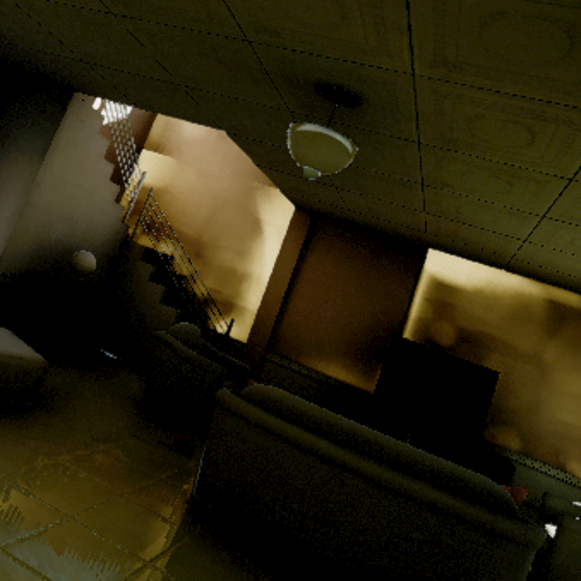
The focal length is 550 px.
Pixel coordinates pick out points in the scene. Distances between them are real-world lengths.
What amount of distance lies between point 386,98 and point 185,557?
281 cm

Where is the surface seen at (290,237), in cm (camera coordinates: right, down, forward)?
(0, -83, 805)

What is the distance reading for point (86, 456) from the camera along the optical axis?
395cm

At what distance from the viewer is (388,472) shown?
3.35m

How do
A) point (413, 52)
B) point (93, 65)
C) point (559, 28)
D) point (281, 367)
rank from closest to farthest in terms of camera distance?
point (559, 28) → point (413, 52) → point (93, 65) → point (281, 367)

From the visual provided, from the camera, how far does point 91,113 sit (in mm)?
6118

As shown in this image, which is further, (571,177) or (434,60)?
(571,177)

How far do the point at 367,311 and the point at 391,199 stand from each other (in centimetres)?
241

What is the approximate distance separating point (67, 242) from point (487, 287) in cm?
538

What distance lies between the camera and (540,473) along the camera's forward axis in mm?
7004

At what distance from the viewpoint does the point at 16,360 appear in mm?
4207

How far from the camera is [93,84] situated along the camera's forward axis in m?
5.21

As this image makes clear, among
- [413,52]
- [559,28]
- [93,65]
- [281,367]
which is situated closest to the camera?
[559,28]

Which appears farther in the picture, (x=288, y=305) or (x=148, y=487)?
(x=288, y=305)

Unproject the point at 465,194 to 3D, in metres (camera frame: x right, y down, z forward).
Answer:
(1.48, -0.84, 4.58)

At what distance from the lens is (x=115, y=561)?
288 cm

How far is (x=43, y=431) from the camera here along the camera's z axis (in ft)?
13.5

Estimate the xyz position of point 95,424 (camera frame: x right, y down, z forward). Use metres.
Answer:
(-1.59, 1.04, 4.64)

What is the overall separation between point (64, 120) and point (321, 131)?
3842 mm

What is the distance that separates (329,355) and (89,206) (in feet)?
12.3

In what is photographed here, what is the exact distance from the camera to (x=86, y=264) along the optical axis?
6.28 metres

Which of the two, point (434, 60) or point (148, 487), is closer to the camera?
point (434, 60)

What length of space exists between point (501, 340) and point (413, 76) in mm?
5159
